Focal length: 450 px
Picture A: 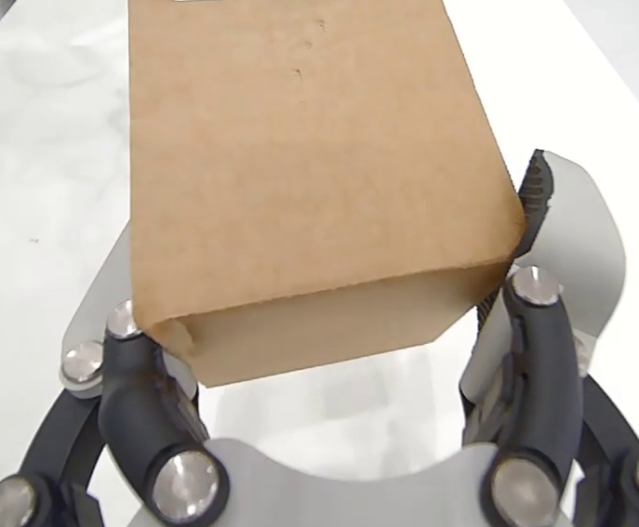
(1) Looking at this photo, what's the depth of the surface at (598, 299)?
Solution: 79 mm.
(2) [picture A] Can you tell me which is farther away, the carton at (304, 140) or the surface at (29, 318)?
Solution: The surface at (29, 318).
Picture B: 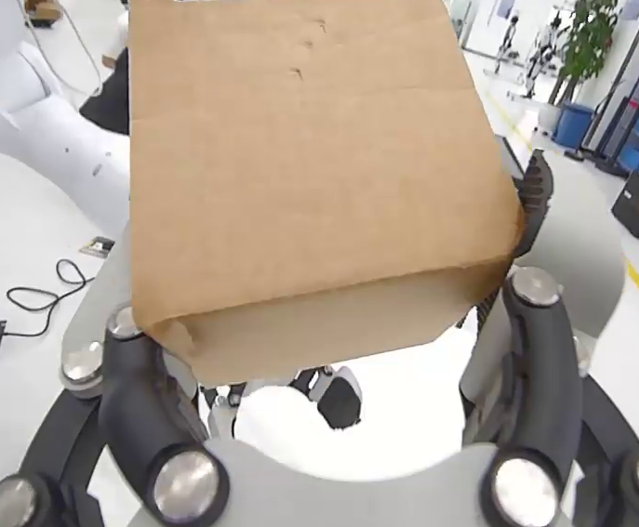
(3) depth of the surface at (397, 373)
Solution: 700 mm.
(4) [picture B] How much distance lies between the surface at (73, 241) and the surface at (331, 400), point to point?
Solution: 1717 mm.
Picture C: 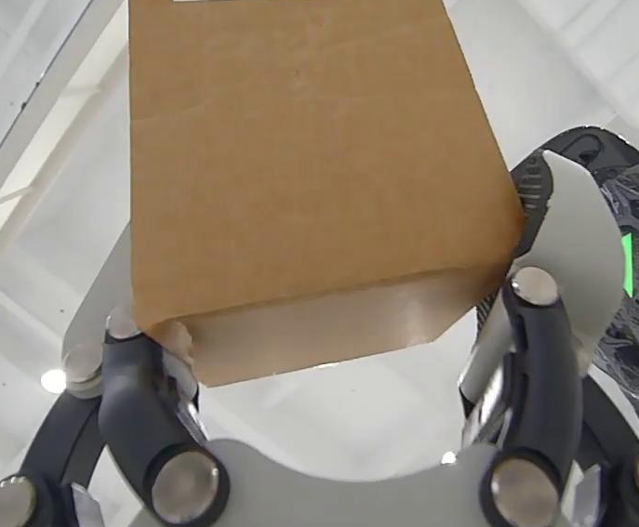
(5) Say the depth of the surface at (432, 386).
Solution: 5175 mm.
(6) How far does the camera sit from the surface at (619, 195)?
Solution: 296 mm.
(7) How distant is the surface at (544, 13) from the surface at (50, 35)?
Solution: 4161 mm.
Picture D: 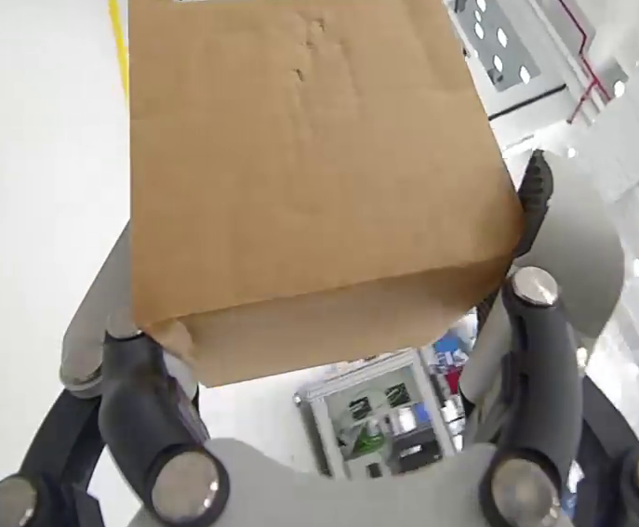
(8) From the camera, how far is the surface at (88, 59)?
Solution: 2310 mm.
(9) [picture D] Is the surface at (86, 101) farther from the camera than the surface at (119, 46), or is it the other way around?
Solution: The surface at (119, 46).
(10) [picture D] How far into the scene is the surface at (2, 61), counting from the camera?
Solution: 1762 mm.
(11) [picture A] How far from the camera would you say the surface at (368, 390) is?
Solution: 244 mm.
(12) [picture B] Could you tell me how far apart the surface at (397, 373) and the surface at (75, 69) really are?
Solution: 3596 mm.
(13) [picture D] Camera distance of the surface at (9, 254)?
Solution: 1584 mm.
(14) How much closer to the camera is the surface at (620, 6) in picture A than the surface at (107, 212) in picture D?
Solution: 560 mm.
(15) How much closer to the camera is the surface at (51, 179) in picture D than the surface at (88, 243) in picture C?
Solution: 3017 mm.
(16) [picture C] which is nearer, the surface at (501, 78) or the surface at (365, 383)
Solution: The surface at (501, 78).
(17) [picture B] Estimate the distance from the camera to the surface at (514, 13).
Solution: 6644 mm.
